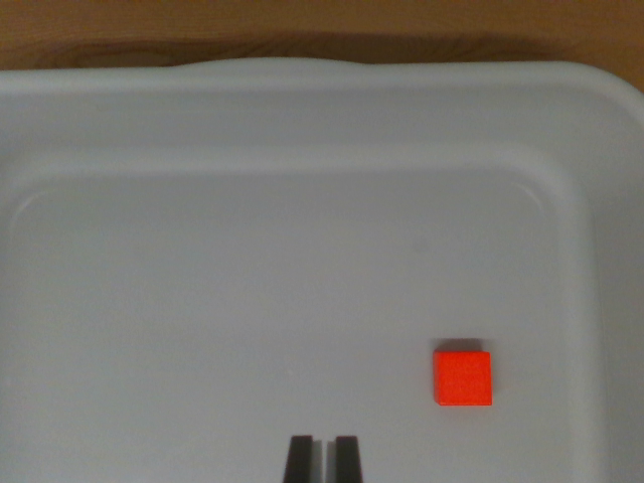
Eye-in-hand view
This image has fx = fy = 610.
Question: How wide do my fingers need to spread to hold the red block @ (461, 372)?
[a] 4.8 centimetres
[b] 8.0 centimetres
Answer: a

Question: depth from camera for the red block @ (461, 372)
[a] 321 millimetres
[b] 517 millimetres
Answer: b

